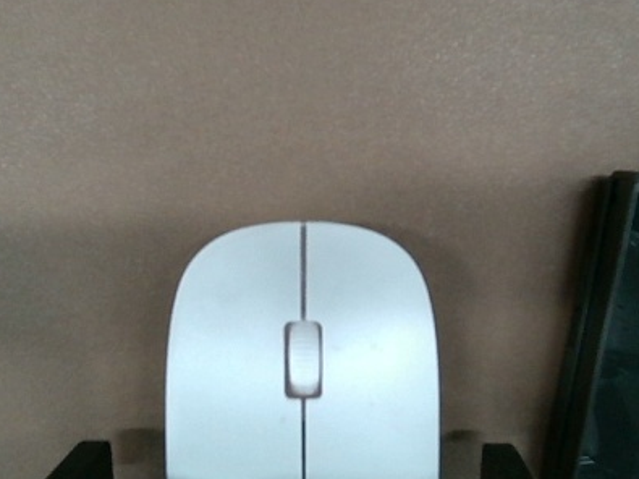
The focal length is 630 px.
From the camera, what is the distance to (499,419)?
150mm

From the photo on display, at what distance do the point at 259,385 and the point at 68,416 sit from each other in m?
0.06

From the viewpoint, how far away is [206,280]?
4.97 inches

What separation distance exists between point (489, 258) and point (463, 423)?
0.04 m

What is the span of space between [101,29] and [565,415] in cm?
13.7

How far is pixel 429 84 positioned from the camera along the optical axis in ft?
0.47

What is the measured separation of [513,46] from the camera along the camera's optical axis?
0.14 meters

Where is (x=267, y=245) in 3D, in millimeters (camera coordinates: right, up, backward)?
(-10, -1, -127)

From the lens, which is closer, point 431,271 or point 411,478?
point 411,478

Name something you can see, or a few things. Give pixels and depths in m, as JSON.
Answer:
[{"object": "mouse", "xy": [301, 431], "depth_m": 0.125}]

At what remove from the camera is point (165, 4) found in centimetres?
13.9

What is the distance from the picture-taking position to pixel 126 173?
0.14 meters

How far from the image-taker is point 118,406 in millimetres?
149

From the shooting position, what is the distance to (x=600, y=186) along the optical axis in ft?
0.47

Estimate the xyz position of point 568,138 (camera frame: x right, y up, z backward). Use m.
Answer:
(0.058, 0.023, -0.143)

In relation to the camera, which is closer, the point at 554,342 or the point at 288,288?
the point at 288,288
